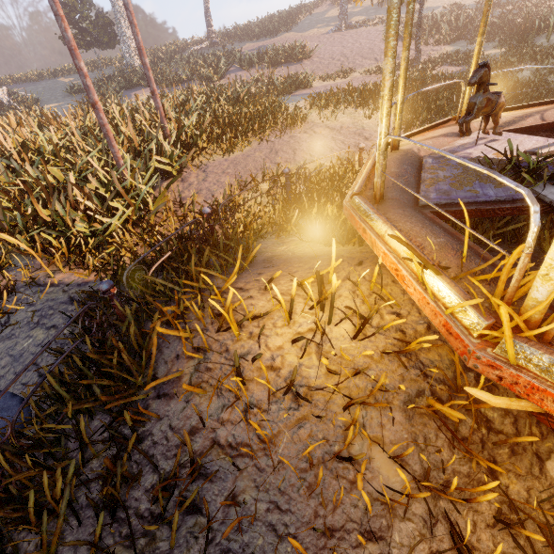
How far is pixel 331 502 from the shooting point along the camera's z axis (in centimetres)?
173

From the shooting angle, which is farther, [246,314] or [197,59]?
[197,59]

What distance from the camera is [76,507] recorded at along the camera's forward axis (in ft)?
6.15

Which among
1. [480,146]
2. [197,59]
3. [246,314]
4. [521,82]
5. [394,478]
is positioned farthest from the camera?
[197,59]

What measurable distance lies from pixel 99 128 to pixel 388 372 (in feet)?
33.1

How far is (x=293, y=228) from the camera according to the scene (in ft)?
16.7

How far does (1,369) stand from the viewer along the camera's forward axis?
13.6ft

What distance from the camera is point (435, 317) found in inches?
72.5

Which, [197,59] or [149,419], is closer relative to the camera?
[149,419]

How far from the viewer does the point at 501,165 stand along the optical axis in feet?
12.3

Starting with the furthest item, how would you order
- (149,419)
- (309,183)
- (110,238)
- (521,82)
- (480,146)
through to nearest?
1. (521,82)
2. (309,183)
3. (110,238)
4. (480,146)
5. (149,419)

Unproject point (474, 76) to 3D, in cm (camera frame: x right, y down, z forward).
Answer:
(245, -249, 387)

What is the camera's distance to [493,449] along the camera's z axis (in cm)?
183

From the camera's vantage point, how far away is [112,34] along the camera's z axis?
27.0 m

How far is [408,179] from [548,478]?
10.1ft

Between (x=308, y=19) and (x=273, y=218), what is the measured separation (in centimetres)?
3994

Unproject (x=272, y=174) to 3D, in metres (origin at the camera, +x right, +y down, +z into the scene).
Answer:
(-0.12, -2.33, 6.92)

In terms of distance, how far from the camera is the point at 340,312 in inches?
98.3

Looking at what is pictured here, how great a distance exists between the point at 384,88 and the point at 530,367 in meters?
2.36

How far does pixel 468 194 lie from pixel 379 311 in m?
1.84

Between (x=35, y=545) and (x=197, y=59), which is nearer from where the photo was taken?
(x=35, y=545)

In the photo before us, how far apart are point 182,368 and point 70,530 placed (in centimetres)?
115

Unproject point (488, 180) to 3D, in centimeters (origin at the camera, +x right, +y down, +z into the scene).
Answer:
(236, -108, 346)
